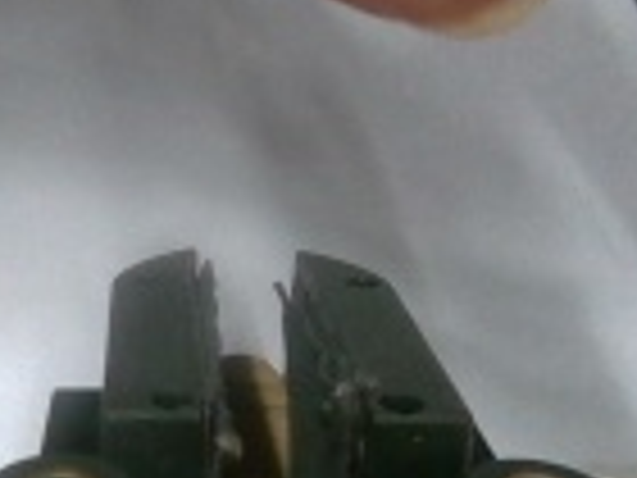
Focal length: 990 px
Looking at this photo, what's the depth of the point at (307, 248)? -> around 13.6 centimeters
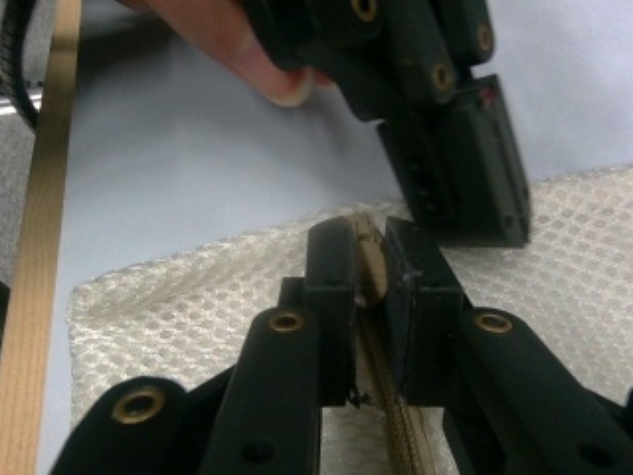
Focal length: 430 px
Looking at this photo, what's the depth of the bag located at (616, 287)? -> around 11.0 centimeters
